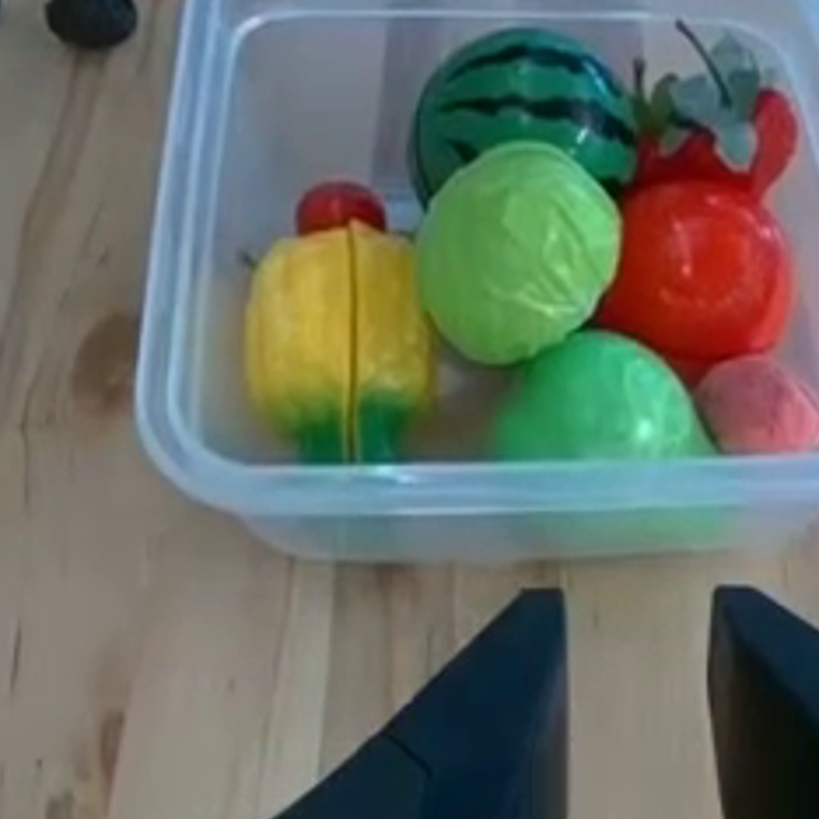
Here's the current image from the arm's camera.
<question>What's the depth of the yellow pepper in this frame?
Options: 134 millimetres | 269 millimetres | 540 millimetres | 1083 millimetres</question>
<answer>269 millimetres</answer>
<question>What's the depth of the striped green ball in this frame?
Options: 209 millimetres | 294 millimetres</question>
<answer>294 millimetres</answer>
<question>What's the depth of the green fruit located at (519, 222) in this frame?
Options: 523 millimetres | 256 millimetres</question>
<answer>256 millimetres</answer>
